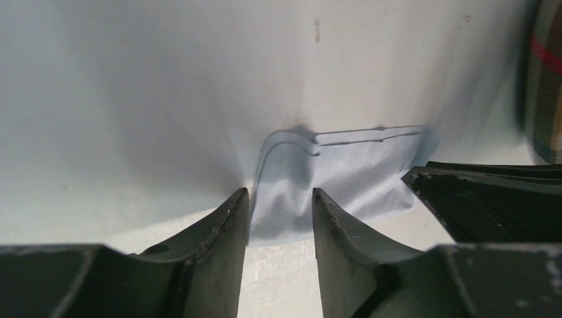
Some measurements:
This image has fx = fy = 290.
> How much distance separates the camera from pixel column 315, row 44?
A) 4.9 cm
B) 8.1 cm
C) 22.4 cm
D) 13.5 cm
D) 13.5 cm
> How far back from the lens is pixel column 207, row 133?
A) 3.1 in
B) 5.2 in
B) 5.2 in
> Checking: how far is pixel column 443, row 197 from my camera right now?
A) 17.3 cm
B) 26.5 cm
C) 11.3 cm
A) 17.3 cm
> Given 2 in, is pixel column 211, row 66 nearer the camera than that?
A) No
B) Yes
A) No
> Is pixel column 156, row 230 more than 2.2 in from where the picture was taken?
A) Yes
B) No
A) Yes
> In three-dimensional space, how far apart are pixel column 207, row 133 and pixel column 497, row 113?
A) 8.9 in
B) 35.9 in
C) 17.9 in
A) 8.9 in
